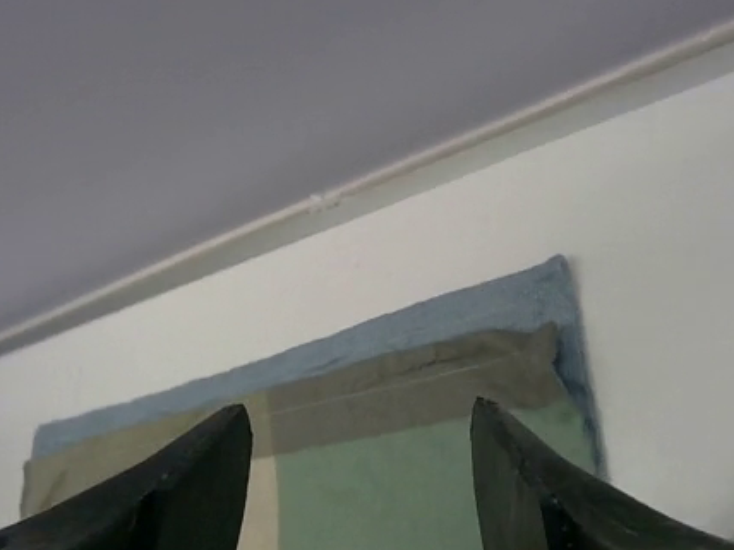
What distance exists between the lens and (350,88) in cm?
42.2

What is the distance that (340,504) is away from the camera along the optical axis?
40.0 centimetres

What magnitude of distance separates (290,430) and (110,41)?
0.253m

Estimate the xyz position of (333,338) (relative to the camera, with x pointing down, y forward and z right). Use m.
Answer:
(0.043, 0.449, -0.022)

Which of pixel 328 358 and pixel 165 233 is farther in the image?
pixel 165 233

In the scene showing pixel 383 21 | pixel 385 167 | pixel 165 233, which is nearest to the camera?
pixel 383 21

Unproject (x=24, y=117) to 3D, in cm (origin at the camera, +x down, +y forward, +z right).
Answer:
(-9.8, 43.5, -21.4)

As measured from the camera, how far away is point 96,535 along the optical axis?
7.6cm

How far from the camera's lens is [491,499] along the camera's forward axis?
123 millimetres

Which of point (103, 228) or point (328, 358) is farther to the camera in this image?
point (103, 228)

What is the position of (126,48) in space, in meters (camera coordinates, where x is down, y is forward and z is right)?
(-0.124, 0.386, -0.133)

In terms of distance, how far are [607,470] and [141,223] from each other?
16.23 inches

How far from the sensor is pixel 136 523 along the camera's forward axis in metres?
0.082

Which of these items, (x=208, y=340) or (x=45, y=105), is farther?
(x=208, y=340)

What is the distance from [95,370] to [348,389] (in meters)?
0.310

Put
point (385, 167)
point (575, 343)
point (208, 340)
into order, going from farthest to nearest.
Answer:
point (208, 340) > point (385, 167) > point (575, 343)

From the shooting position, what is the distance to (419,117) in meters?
0.445

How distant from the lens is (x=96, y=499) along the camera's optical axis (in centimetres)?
9.0

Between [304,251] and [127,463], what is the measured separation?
0.733 ft

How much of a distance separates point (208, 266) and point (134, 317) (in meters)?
0.095

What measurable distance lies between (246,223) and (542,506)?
0.499 metres

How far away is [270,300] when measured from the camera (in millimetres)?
504

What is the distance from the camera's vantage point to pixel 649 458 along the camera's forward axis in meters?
0.307
